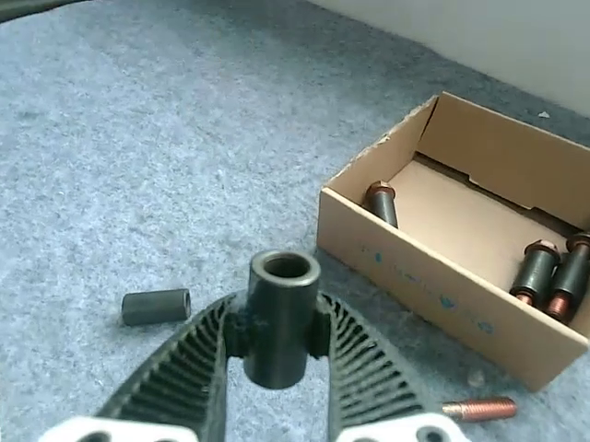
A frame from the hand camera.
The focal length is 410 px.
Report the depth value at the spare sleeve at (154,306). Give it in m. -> Estimated at 0.229 m.
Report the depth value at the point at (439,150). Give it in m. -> Estimated at 0.332 m.
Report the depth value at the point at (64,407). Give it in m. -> Estimated at 0.204 m.
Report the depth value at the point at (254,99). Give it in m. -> Estimated at 0.406 m.
